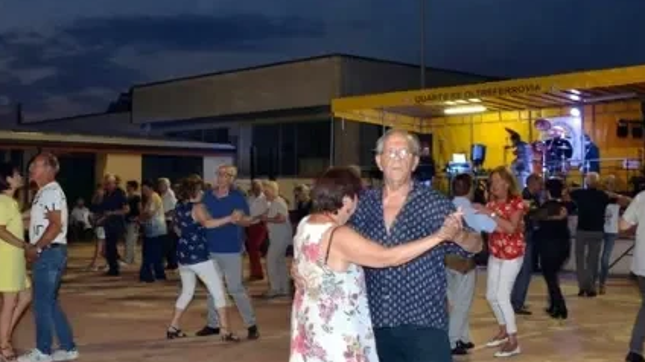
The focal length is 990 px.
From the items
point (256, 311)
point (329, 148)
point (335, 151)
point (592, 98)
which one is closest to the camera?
point (256, 311)

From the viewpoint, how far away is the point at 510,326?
8.97m

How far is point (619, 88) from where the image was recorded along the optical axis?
72.4 ft

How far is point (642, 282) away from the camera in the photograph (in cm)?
850

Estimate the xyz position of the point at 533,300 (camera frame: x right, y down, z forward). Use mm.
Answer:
(2883, 1635, 13806)

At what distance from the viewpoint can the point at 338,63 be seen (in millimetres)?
36616

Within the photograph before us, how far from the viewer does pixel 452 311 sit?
9.06m

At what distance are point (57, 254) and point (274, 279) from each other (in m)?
6.12

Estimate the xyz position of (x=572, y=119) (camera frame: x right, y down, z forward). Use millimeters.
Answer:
(6510, -1609, 26197)

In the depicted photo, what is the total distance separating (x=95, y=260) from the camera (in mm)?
19041

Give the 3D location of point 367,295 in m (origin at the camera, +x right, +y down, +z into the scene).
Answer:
(0.21, 0.53, 4.62)

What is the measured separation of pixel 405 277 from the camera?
449cm

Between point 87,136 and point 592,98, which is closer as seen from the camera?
point 592,98

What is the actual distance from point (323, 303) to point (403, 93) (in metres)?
20.6

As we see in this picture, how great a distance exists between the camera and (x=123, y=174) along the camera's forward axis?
36368 mm

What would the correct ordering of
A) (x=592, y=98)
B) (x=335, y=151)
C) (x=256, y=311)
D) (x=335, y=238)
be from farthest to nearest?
(x=335, y=151), (x=592, y=98), (x=256, y=311), (x=335, y=238)

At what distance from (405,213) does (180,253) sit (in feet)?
18.4

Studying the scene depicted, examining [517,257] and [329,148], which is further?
[329,148]

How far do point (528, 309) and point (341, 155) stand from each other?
65.0ft

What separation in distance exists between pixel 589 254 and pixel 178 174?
27.1 metres

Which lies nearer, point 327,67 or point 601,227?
point 601,227

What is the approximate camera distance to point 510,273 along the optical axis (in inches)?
351

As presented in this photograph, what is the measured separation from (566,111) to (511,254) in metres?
18.4
